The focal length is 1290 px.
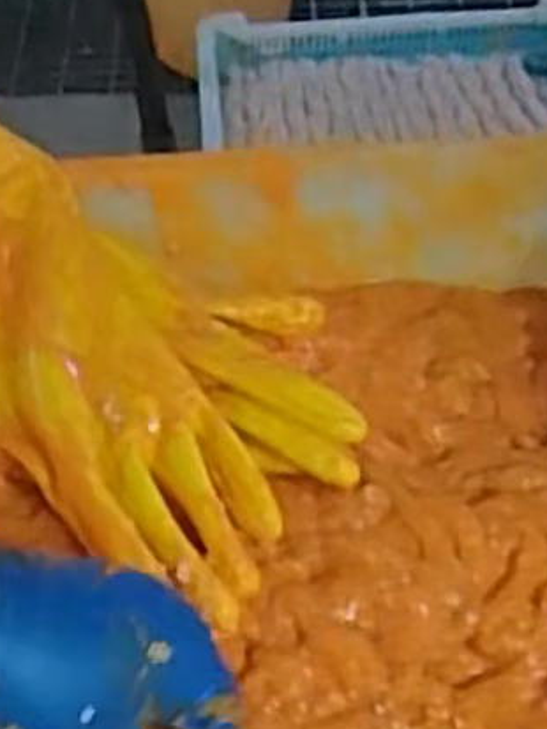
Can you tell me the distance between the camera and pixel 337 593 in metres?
0.606

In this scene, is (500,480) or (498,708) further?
(500,480)

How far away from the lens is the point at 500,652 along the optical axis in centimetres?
59.7

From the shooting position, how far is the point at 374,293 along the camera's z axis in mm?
777

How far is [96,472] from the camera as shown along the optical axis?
60.5 centimetres

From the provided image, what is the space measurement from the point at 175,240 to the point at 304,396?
155 mm

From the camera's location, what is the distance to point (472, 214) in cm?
77.5

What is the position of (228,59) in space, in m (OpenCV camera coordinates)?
(-0.058, -0.374, 1.639)

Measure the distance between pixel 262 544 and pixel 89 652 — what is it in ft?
0.783

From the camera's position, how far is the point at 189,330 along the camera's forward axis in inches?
27.19

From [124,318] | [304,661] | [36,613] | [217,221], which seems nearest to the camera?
[36,613]

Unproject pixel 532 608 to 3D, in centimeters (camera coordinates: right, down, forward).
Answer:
(11.9, 11.3, 60.4)

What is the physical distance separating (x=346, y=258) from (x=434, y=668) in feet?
0.921

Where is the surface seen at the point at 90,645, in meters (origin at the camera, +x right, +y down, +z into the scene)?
(-0.056, 0.086, 0.390)

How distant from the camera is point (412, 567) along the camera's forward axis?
2.004 feet

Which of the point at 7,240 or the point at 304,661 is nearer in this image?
the point at 304,661

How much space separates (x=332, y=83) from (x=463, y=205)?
36.05 inches

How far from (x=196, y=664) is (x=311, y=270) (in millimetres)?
412

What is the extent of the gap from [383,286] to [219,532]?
24.1 centimetres

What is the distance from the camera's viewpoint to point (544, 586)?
2.003 ft

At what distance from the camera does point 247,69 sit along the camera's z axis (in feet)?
5.386

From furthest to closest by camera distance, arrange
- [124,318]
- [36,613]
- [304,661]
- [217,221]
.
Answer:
[217,221]
[124,318]
[304,661]
[36,613]

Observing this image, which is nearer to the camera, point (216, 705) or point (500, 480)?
point (216, 705)
